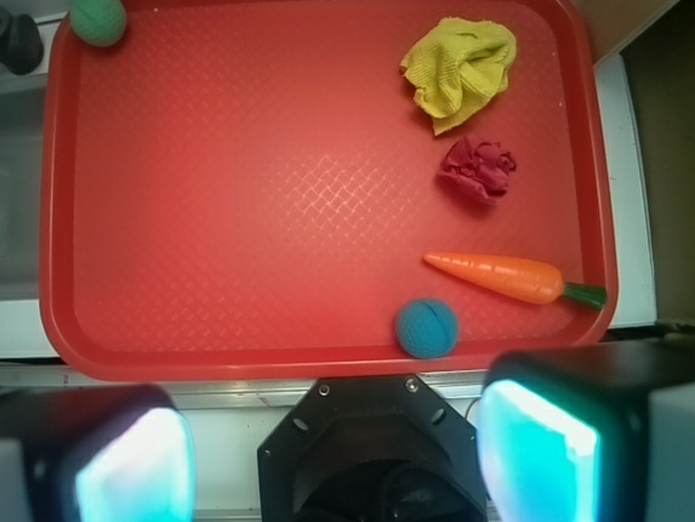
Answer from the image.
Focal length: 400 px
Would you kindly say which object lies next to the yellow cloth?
A crumpled dark pink object lies next to the yellow cloth.
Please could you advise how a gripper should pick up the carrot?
Grip gently across its thicker orange part.
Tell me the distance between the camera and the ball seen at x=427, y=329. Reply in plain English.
The scene depth at the ball seen at x=427, y=329 is 0.25 meters.
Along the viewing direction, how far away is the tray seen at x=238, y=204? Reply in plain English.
From the lens, the tray seen at x=238, y=204 is about 0.28 meters away.
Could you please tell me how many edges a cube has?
A cube has twelve edges.
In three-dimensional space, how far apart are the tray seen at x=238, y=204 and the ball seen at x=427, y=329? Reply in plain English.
As the crow flies, the tray seen at x=238, y=204 to the ball seen at x=427, y=329 is 0.15 meters.
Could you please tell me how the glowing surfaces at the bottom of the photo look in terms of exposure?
Very bright and overexposed.
